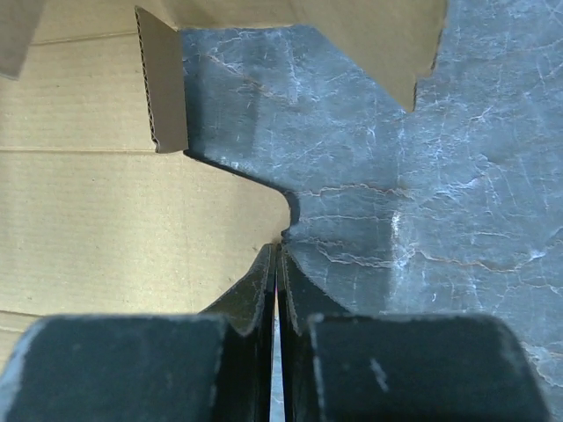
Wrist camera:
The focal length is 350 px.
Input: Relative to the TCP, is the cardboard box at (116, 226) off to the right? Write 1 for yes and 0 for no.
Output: 0
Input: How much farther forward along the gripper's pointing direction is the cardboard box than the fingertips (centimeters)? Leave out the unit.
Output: 2.5
